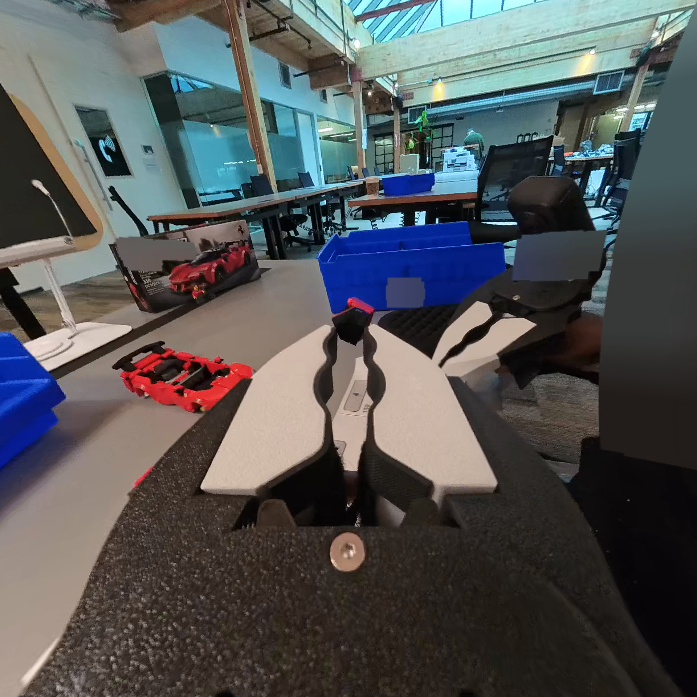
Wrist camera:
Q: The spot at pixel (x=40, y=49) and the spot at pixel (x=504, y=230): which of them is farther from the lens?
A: My answer is the spot at pixel (x=40, y=49).
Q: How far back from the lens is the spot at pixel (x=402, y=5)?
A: Roughly 4.85 m.
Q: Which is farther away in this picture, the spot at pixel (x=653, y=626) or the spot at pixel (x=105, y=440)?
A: The spot at pixel (x=105, y=440), it's more distant.
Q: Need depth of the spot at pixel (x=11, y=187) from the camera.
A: It's about 0.42 m away.
